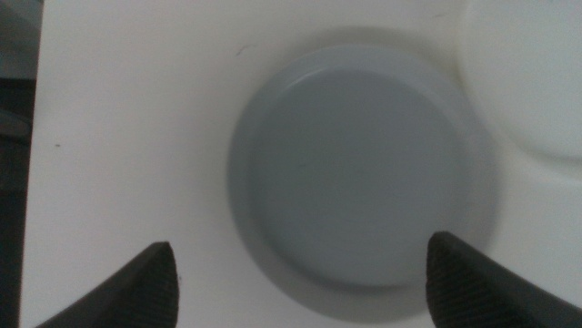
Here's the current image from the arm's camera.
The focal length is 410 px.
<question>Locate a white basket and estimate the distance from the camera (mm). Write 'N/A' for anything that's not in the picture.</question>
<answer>N/A</answer>
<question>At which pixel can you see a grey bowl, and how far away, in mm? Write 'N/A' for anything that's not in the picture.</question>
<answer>(364, 178), 293 millimetres</answer>
